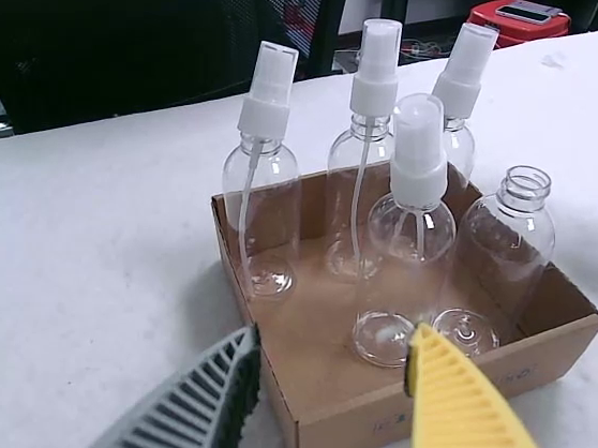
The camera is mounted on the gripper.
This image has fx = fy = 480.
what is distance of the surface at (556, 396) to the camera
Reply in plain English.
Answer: Measured from the camera, the surface at (556, 396) is 263 millimetres away.
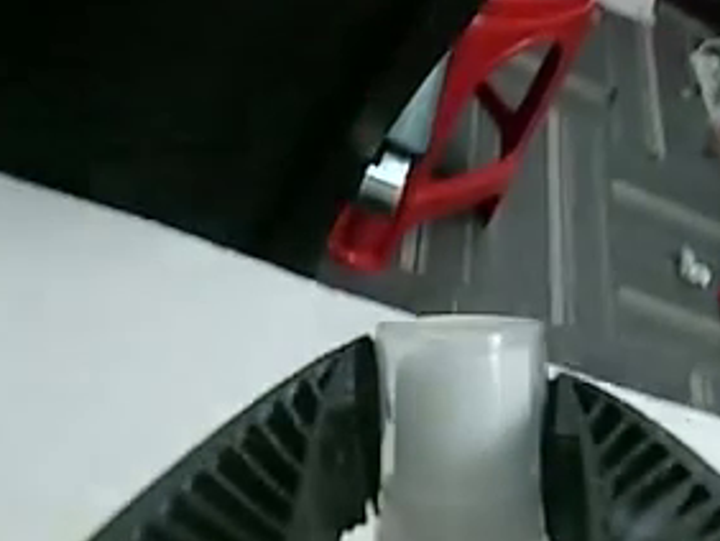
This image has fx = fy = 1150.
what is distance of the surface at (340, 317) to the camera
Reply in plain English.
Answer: Measured from the camera, the surface at (340, 317) is 535 millimetres away.
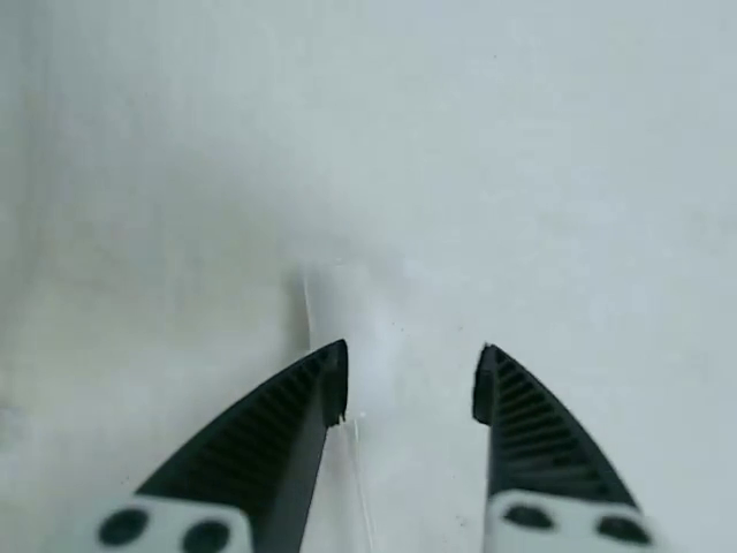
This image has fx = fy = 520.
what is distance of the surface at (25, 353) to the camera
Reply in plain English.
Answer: Measured from the camera, the surface at (25, 353) is 154 millimetres away.
